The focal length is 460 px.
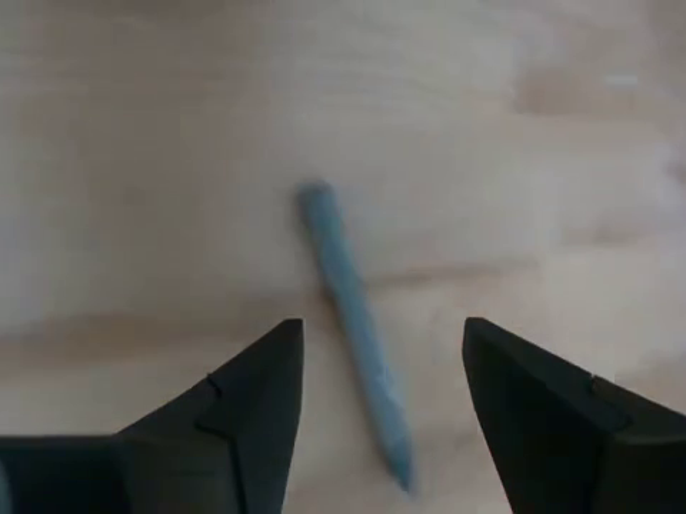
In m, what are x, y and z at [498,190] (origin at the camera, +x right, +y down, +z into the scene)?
(0.050, -0.021, 0.148)

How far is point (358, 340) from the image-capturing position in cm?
12.7

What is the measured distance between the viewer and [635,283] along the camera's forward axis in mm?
176

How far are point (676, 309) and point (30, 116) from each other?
22.7cm

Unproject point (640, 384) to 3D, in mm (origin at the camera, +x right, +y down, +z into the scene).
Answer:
(115, 50, 177)

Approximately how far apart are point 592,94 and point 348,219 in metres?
0.110

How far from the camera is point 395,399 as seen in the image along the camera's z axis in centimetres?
13.1

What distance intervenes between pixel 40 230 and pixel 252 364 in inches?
2.22

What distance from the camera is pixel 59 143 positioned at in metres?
0.099

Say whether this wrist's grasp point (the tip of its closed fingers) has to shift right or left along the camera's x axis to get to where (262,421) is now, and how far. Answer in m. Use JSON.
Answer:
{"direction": "left", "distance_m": 0.023}

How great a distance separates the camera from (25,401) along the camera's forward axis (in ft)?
0.312

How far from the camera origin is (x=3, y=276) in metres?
0.094

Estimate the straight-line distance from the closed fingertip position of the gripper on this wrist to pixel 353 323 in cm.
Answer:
1.9

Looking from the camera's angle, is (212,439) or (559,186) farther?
(559,186)

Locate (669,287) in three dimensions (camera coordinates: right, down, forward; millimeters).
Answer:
(132, 12, 185)

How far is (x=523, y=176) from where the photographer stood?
0.153m

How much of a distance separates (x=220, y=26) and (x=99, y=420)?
0.096m

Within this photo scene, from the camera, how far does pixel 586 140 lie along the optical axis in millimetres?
166

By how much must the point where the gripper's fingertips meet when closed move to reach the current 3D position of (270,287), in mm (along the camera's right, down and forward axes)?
(-29, -12, 8)

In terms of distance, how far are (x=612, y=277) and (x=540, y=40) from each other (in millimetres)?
89

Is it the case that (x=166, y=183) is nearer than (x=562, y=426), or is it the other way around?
(x=562, y=426)

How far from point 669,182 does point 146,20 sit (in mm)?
196

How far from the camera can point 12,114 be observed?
0.312 feet

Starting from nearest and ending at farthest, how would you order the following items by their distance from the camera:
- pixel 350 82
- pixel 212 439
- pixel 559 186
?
pixel 212 439 → pixel 350 82 → pixel 559 186

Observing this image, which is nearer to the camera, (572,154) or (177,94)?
(177,94)

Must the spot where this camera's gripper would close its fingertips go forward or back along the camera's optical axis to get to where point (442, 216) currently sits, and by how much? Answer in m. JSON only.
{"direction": "forward", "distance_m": 0.030}

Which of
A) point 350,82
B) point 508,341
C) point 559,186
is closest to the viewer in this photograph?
point 508,341
